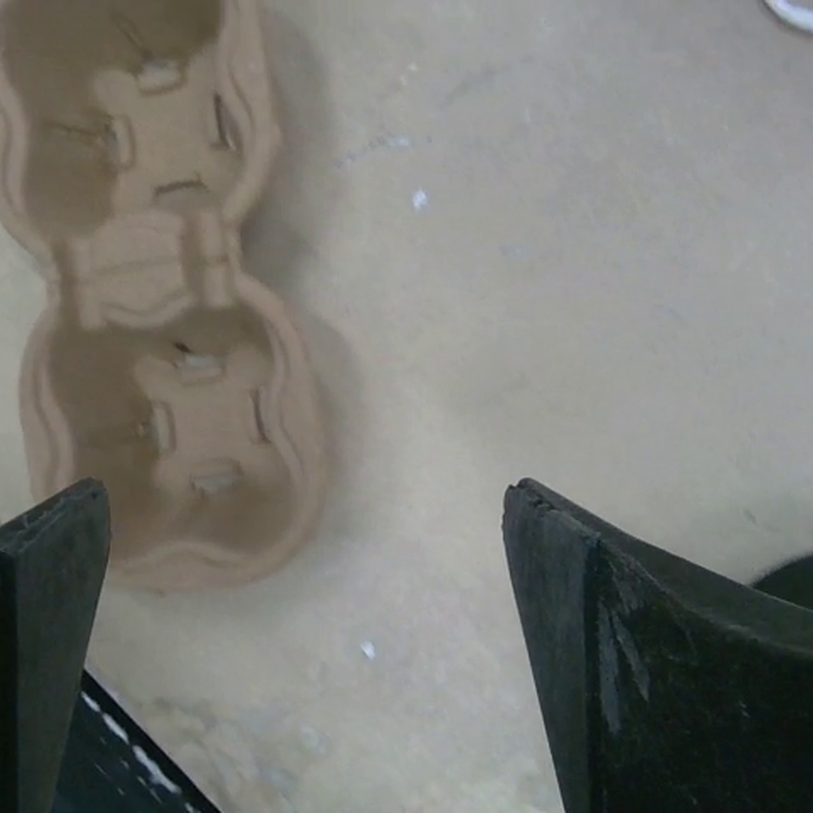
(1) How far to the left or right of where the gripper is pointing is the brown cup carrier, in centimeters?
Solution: 7.0 cm to the left
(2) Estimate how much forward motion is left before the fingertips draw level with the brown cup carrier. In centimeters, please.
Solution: approx. 18.5 cm
